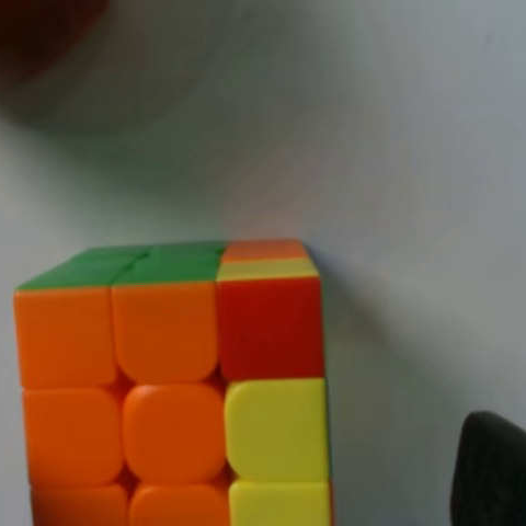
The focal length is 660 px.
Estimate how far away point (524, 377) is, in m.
0.16
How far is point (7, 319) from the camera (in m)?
0.18
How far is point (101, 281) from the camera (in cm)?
12.1
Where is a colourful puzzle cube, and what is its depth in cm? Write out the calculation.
Position in the image: (173, 382)
Edge pixels: (23, 395), (324, 380)
Size in pixels = √((324 - 23)² + (395 - 380)²) = 301 px
Physical size ≈ 5.3 cm
Depth = focal length · physical size / size in pixels = 660 · 5.3 / 301 = 11.6 cm
